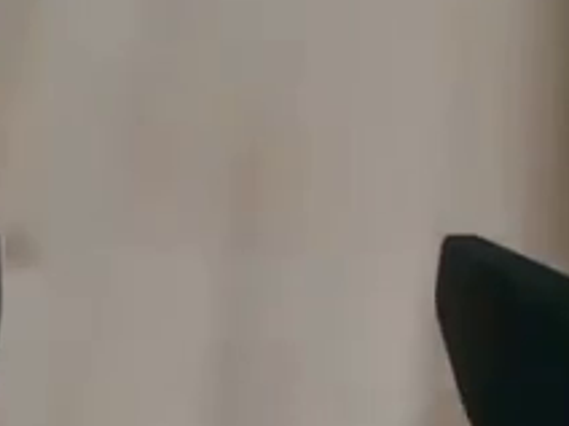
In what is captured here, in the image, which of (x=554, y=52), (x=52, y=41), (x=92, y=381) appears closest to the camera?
(x=92, y=381)

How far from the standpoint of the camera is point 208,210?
38.2cm

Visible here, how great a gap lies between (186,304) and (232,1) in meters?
0.147

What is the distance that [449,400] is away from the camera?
39.4 cm

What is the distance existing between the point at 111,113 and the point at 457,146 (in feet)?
0.538

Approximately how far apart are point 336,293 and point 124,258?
0.304 feet

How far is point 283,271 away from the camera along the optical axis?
38.5 cm

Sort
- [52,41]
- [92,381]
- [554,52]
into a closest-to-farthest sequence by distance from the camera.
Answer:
1. [92,381]
2. [52,41]
3. [554,52]

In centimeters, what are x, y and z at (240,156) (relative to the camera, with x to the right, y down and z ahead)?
(-2.1, -2.6, 39.4)

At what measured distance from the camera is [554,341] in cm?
9.0

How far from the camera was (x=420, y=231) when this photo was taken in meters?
0.412

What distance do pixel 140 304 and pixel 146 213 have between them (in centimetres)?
3.9

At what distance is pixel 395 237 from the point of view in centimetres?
40.7

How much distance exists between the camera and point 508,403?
9.9 cm

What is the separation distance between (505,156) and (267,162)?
11.8cm

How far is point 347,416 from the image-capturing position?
1.237 ft

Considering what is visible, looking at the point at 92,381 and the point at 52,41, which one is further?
the point at 52,41

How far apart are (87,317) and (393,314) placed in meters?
0.132

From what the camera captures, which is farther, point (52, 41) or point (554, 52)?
point (554, 52)

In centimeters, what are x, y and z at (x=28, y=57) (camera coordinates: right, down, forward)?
(-11.4, -6.9, 37.4)

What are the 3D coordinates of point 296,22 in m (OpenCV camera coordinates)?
(0.004, -0.092, 0.423)

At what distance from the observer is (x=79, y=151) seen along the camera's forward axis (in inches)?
14.57
